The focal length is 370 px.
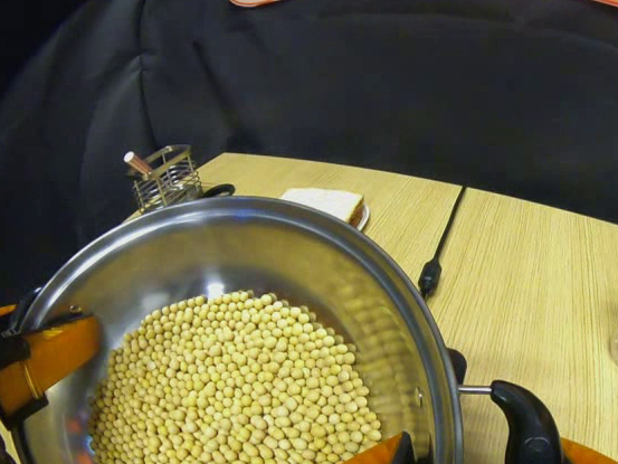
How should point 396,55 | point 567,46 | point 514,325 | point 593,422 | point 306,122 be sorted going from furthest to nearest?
point 306,122 → point 396,55 → point 567,46 → point 514,325 → point 593,422

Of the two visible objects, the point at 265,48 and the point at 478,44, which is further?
the point at 265,48

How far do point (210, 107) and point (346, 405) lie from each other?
67.8 centimetres

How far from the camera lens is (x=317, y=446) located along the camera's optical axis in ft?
0.554

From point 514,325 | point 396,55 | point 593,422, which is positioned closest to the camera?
point 593,422

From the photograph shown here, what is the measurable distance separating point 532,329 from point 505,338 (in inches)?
1.22

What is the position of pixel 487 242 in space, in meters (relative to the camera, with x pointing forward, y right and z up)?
(0.374, 0.205, -0.010)

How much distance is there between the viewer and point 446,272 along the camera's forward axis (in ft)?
1.125

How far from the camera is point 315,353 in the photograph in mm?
220

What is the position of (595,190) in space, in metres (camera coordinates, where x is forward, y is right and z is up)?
(0.434, 0.441, 0.097)

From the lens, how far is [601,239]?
0.351 m

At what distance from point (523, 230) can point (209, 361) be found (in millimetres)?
386

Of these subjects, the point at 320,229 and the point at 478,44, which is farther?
the point at 478,44

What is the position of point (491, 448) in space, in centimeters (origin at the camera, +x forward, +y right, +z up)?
(18.4, 11.4, -17.5)

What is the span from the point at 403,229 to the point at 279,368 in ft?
0.832

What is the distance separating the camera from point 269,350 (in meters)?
0.231

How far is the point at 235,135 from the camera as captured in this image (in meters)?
0.705

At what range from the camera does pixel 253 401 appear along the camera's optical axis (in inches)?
7.86

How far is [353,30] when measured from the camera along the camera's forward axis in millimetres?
474

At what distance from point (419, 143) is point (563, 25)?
0.317 metres

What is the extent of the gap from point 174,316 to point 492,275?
0.305m

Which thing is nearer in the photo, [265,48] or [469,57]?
[469,57]

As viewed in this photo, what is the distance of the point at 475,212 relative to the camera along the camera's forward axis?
1.407 feet
